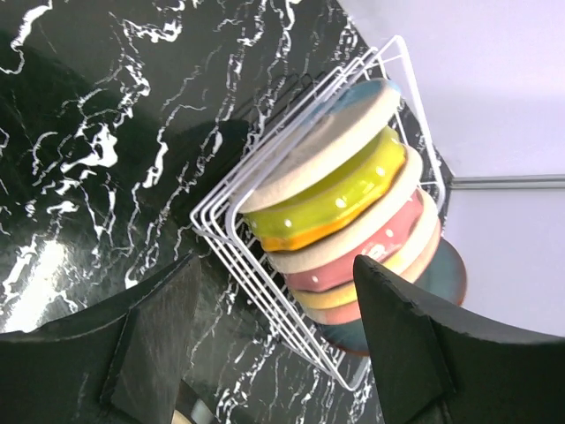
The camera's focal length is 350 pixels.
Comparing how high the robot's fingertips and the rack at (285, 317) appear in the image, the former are higher.
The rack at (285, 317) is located 36.4 cm from the end effector's fingertips.
